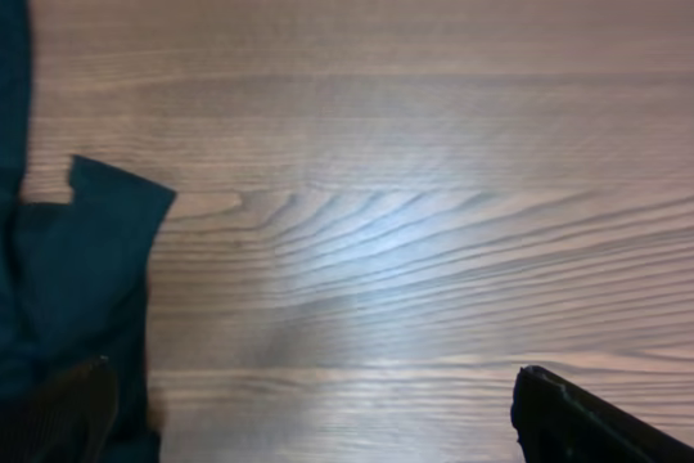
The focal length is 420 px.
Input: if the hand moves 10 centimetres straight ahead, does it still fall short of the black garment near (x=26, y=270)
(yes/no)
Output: yes
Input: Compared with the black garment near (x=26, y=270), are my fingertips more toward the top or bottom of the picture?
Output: bottom
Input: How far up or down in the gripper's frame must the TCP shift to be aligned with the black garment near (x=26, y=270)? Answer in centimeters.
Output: 6.7 centimetres down
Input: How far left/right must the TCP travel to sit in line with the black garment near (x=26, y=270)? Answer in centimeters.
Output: 18.7 centimetres left
